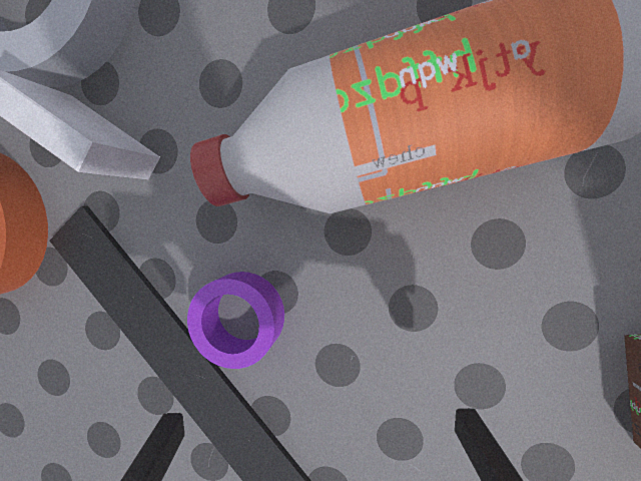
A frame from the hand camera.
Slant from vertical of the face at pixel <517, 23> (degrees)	67
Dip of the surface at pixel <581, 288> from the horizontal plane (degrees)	0
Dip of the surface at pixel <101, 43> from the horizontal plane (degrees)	90
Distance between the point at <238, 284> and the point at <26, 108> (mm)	122
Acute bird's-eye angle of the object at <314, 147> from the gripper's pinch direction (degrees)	13
